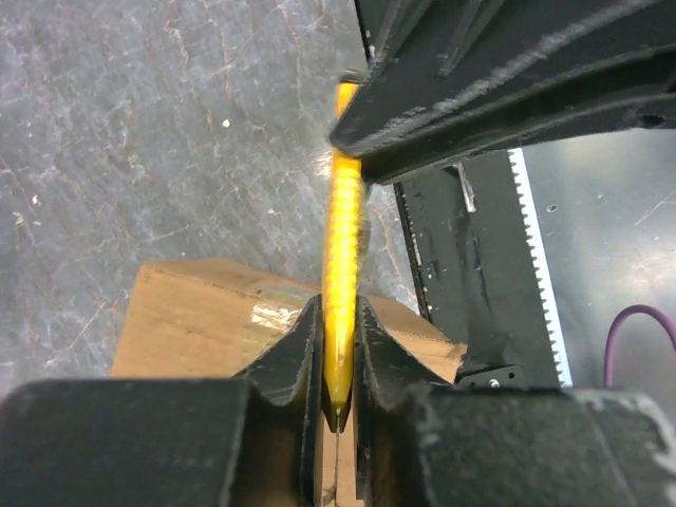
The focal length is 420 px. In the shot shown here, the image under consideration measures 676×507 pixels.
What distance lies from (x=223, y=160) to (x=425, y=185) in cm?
20.3

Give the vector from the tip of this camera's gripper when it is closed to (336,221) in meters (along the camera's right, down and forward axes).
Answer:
(-0.001, -0.029, -0.026)

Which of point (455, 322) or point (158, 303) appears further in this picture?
point (455, 322)

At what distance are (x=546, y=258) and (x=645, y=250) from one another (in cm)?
10.5

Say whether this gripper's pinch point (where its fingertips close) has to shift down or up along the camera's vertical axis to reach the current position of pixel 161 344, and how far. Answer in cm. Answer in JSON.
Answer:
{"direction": "down", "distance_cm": 3.0}

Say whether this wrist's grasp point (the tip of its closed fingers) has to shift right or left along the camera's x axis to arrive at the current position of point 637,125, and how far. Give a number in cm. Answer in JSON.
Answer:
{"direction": "right", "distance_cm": 8.1}

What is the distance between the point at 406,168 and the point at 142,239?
1.165 feet

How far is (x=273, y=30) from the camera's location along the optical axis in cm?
41.3

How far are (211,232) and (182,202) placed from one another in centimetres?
4.2

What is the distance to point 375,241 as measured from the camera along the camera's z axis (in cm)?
41.7

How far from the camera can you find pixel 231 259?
1.351 feet

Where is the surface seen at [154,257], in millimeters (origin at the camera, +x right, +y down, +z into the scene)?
(-189, 2, 410)

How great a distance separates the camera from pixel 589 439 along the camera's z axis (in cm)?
3.1

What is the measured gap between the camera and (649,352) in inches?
16.70

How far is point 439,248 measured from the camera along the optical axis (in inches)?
16.43

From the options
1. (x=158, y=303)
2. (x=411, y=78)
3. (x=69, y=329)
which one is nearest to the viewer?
(x=411, y=78)

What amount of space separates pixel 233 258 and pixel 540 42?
0.362 metres

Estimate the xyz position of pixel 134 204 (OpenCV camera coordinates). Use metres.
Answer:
(-0.209, -0.051, 0.410)

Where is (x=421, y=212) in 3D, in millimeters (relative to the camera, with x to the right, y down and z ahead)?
(78, -43, 417)

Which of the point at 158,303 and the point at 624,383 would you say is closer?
the point at 158,303

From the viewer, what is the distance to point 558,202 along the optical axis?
420 millimetres

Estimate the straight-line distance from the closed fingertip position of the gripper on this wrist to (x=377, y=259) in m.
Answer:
0.270

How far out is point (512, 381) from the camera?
1.346ft

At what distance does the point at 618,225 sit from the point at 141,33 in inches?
20.56

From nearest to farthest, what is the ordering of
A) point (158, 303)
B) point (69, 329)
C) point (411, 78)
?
point (411, 78), point (158, 303), point (69, 329)

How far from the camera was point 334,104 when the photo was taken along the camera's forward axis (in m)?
0.416

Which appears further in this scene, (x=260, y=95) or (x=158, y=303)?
(x=260, y=95)
